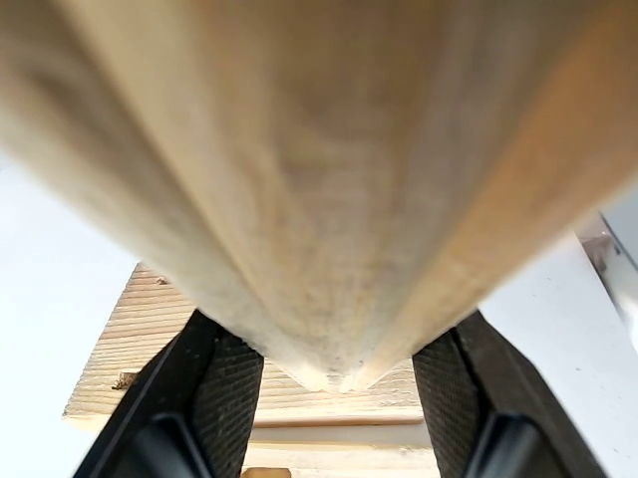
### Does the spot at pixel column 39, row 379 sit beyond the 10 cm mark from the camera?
yes

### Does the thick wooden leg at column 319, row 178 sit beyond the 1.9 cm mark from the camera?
yes

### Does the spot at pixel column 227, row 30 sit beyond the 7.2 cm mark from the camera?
no

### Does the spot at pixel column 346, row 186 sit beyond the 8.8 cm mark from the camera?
no

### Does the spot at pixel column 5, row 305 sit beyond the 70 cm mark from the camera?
no

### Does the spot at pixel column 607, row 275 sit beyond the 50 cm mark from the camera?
no

